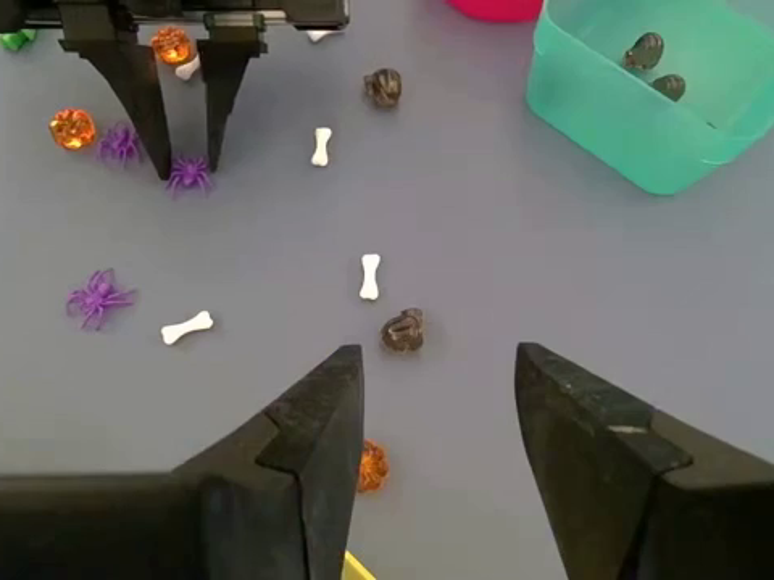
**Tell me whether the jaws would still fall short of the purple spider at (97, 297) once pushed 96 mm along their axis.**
Yes

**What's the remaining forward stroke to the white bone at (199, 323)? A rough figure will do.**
143 mm

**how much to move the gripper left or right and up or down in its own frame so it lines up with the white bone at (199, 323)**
Left: 106 mm and down: 53 mm

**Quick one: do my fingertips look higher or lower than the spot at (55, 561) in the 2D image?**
Higher

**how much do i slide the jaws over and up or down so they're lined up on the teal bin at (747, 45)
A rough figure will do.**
Right: 231 mm and up: 86 mm

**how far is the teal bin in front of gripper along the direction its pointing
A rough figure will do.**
289 mm

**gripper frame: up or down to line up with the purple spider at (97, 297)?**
Down

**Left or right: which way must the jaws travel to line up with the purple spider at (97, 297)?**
Left

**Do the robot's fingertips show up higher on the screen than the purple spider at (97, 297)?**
No

